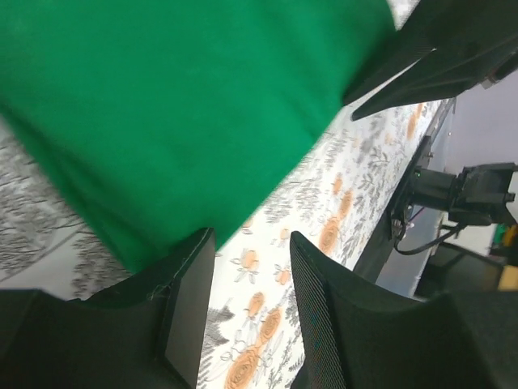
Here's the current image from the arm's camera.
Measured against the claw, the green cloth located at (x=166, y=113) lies left.
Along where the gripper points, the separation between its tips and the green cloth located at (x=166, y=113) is 1.3 in.
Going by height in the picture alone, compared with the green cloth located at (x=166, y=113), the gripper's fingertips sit lower.
